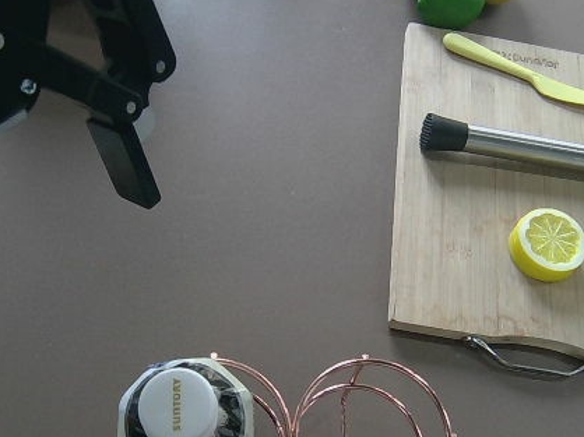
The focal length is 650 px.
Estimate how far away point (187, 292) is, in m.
0.51
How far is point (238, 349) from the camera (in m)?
0.49
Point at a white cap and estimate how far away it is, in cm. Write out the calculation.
Pixel: (176, 404)
Opposite edges: (139, 409), (217, 409)
Size in the image = 217 - 139 = 78 px
Real size ≈ 3.4 cm
Distance from the camera = focal length · real size / size in the image = 650 · 3.4 / 78 = 28.3 cm
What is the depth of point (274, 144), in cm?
58.1
